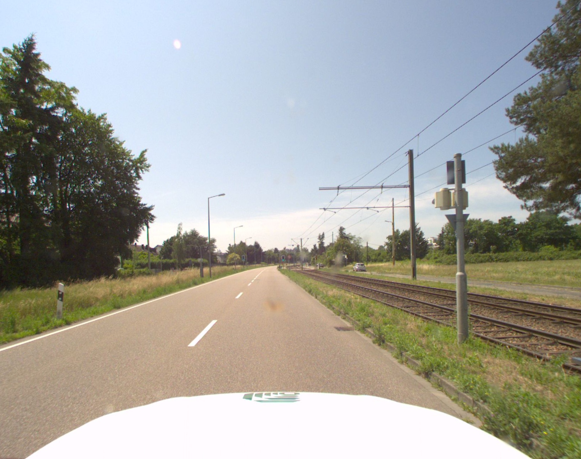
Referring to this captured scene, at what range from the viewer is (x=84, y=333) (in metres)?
7.62

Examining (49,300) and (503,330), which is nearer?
(503,330)

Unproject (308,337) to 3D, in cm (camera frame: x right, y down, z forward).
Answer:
(34, 221, 702)

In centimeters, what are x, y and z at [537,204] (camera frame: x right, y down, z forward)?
(1376, -129, 2086)

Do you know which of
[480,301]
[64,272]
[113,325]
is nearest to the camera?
[113,325]

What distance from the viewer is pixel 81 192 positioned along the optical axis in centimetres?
3055

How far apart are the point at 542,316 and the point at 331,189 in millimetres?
18689

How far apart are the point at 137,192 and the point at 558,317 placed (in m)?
35.1

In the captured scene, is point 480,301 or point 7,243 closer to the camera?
point 480,301

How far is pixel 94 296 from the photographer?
1368 centimetres

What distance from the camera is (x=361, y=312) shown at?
32.0ft

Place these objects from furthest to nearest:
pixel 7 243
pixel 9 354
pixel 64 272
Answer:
pixel 64 272, pixel 7 243, pixel 9 354

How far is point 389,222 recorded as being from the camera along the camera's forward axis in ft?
186

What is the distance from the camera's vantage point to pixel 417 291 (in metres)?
20.0

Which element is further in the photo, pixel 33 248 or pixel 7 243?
pixel 33 248

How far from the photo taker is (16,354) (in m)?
5.75

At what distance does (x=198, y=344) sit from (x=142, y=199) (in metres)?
32.2

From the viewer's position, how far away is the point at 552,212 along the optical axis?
2044cm

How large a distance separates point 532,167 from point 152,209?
98.6ft

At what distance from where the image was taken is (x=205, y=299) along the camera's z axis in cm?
1503

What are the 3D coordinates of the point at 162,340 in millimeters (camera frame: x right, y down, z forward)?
(-2612, 2223, 6738)

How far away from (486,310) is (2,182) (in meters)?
34.2

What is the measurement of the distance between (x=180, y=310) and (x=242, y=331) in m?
4.62
